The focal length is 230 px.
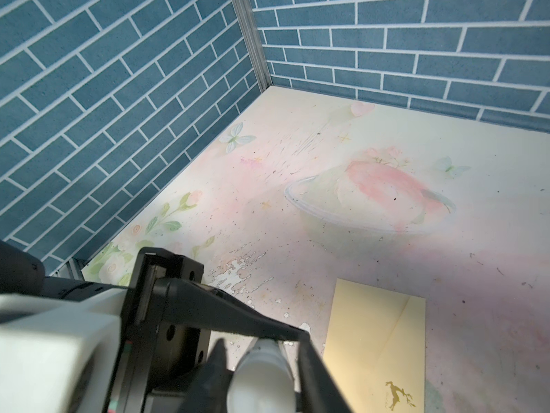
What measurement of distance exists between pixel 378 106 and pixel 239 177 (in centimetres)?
34.4

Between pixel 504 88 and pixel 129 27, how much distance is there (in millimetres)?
708

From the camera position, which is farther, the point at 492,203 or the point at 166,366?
the point at 492,203

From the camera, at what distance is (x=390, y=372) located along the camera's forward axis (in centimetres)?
27.7

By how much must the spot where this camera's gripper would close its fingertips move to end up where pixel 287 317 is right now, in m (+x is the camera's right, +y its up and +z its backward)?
(0.025, -0.101, -0.250)

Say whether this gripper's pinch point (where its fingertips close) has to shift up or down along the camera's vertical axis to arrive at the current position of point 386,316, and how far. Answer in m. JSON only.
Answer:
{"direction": "down", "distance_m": 0.082}

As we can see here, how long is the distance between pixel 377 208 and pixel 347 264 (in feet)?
0.359

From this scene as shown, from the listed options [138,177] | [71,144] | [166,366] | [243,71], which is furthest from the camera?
[243,71]

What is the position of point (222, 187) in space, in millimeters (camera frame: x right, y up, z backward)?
(-126, 41, -546)

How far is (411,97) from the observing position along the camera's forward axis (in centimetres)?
52.7

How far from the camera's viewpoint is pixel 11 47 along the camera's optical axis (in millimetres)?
376

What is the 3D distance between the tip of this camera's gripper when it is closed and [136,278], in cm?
7.8

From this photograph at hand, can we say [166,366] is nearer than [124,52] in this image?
Yes

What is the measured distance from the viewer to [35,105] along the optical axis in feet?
1.370

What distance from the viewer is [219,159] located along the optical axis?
61.0cm

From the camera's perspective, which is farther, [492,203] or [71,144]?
[71,144]

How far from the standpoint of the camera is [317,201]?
0.448 metres

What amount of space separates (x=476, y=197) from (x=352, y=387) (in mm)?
315

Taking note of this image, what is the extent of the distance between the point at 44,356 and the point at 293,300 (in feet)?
1.091

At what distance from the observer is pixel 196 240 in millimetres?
474

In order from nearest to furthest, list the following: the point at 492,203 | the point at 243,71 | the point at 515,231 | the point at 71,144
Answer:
the point at 515,231
the point at 492,203
the point at 71,144
the point at 243,71

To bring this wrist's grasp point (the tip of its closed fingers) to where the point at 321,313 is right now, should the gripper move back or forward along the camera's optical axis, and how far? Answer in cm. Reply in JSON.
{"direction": "forward", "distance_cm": 24.2}

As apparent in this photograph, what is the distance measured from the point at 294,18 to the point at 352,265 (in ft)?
1.820

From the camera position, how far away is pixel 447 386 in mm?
261

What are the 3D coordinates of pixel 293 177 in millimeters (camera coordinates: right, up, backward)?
(38, 55, -499)

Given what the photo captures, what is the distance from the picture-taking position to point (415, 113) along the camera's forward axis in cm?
50.4

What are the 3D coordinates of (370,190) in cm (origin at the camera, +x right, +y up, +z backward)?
(16.8, 2.6, -43.0)
